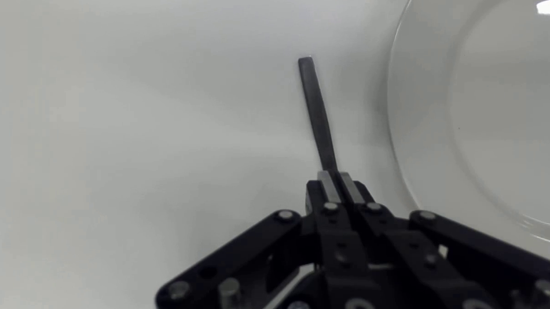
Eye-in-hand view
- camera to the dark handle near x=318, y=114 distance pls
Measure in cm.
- I'd estimate 21.2 cm.
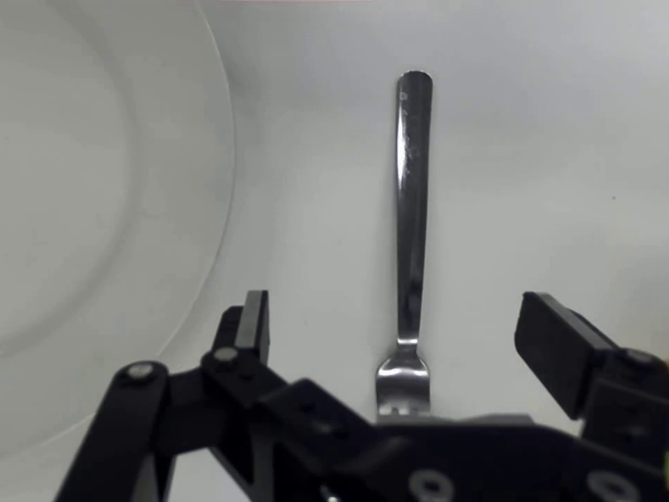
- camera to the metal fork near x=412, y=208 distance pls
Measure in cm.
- I'd estimate 22.2 cm.
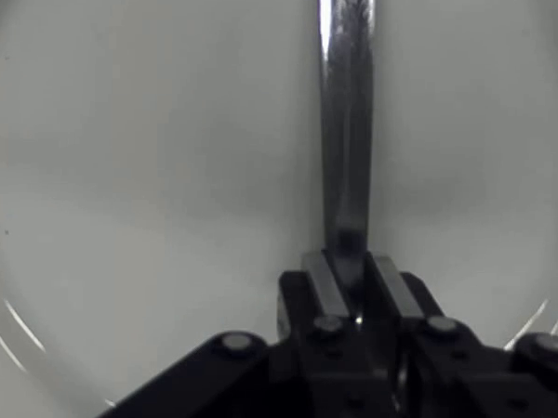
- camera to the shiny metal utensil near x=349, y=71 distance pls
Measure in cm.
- I'd estimate 17.2 cm.
